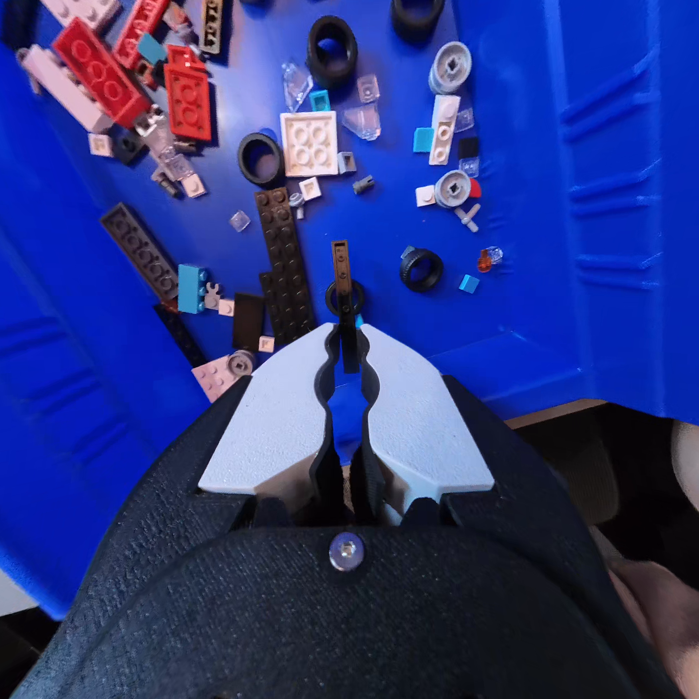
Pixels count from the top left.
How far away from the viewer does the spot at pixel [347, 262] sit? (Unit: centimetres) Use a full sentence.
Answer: Relative to the camera, the spot at pixel [347, 262] sits at a depth of 12 centimetres.
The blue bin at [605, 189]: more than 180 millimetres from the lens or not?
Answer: No
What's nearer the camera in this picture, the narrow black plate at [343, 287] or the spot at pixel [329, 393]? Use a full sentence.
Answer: Comparing the narrow black plate at [343, 287] and the spot at pixel [329, 393], the smaller distance from the camera belongs to the spot at pixel [329, 393].
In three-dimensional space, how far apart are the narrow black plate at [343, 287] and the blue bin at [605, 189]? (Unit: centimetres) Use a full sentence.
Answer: The actual distance between the narrow black plate at [343, 287] and the blue bin at [605, 189] is close to 9 centimetres.
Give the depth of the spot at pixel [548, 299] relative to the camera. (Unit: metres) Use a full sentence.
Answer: From the viewpoint of this photo, the spot at pixel [548, 299] is 0.13 metres away.
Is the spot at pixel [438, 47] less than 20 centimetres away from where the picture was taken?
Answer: Yes
